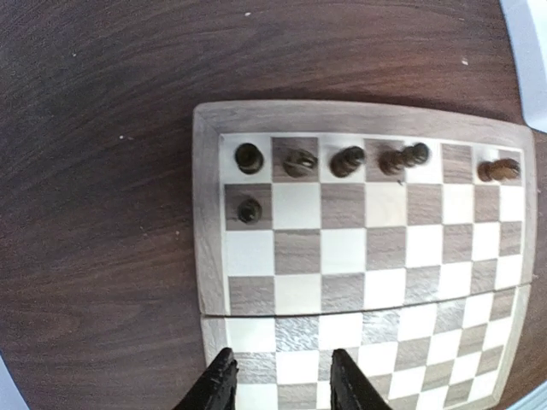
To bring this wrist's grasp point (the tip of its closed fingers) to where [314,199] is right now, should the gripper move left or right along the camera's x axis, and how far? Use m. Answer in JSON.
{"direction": "right", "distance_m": 0.020}

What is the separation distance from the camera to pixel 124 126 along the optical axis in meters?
0.20

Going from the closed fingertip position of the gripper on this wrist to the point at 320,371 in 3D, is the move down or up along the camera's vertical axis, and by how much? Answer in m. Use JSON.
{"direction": "down", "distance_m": 0.064}

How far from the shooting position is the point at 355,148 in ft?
0.48

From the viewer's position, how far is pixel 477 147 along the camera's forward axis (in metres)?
0.19

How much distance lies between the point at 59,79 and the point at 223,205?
211mm

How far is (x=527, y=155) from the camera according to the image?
0.19 meters

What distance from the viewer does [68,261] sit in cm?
20.5

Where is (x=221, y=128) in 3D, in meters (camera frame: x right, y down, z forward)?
(-0.039, -0.055, 0.179)

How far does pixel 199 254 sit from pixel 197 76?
13.6 centimetres

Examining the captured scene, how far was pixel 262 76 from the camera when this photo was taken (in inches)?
7.96

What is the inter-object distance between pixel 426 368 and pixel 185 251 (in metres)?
0.22

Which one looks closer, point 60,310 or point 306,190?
point 306,190

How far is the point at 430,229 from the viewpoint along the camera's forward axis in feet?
0.61

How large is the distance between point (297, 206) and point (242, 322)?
8.7 centimetres

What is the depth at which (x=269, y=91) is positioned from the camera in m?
0.20

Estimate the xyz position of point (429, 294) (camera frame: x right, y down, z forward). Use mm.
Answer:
(110, 60, 190)

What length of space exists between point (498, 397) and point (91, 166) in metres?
0.46

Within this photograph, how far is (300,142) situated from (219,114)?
57 mm

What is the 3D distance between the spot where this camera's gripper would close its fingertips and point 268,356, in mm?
107

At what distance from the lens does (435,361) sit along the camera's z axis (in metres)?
0.19

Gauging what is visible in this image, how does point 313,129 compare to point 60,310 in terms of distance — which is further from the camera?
point 60,310

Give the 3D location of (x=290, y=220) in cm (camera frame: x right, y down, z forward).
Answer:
(0.5, 0.5, 18.4)

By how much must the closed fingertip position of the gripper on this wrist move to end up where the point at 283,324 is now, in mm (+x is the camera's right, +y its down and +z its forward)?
(0, 22, 94)

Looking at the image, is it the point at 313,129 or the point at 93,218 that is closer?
the point at 313,129
